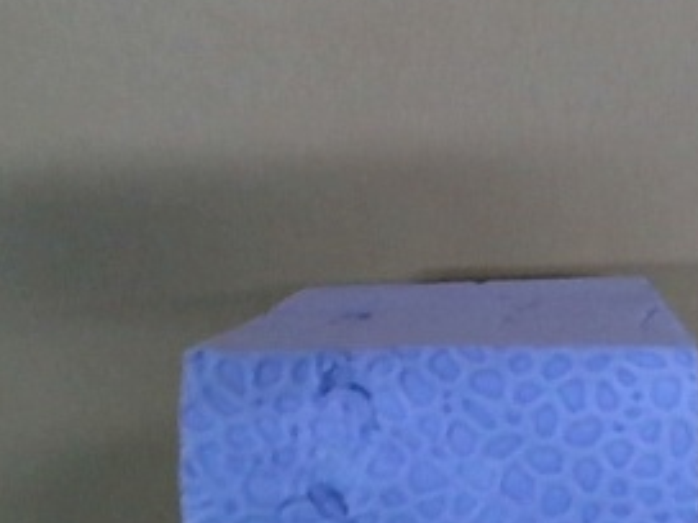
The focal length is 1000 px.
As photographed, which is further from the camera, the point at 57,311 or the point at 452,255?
the point at 57,311

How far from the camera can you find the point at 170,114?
0.694 ft

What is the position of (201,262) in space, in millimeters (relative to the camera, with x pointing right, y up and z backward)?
(-30, 0, -217)

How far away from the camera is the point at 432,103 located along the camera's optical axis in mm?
197

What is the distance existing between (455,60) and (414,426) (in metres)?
0.099

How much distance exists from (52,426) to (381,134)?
9.6 centimetres

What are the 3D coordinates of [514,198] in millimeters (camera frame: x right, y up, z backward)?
(33, 12, -196)

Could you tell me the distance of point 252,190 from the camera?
210mm

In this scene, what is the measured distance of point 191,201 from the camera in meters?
0.214

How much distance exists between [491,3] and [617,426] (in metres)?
0.104

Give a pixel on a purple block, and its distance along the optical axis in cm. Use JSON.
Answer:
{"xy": [445, 473], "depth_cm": 11.5}

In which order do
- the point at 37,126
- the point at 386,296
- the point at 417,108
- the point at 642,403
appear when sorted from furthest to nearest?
1. the point at 37,126
2. the point at 417,108
3. the point at 386,296
4. the point at 642,403

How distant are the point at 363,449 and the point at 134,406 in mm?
121

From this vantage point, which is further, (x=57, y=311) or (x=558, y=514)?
(x=57, y=311)

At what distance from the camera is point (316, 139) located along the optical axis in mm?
205

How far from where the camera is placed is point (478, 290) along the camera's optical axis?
16.4 cm

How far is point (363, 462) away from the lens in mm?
116

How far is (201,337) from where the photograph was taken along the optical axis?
22.0cm
